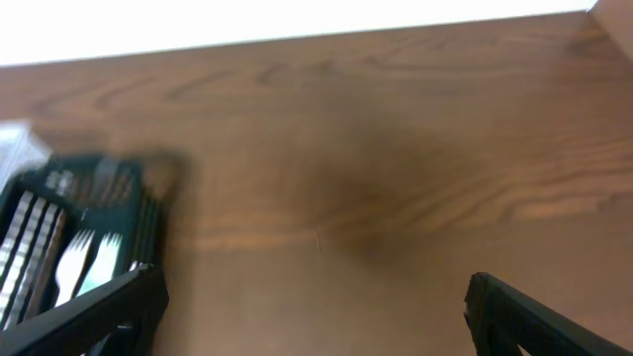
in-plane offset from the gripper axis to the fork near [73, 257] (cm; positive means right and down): [-25.9, 15.0]
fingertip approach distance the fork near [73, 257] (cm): 20.1
